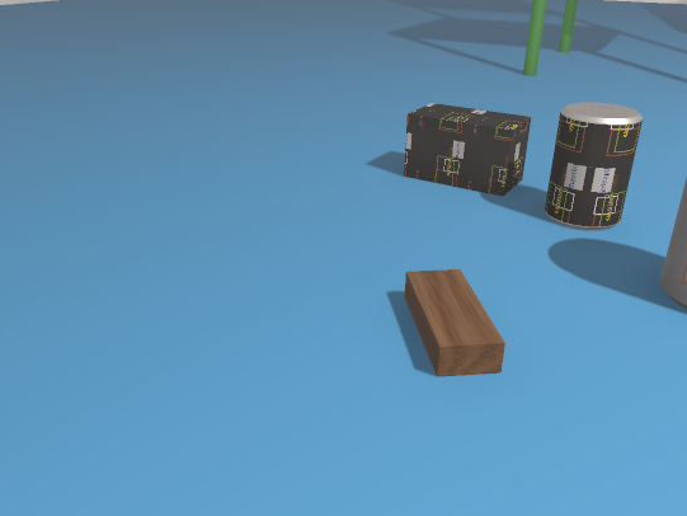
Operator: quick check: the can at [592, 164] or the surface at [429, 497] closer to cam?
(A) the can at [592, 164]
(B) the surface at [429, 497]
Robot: B
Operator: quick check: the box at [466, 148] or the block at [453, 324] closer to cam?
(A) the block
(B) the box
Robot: A
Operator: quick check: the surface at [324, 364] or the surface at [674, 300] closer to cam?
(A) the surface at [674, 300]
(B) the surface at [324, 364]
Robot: B
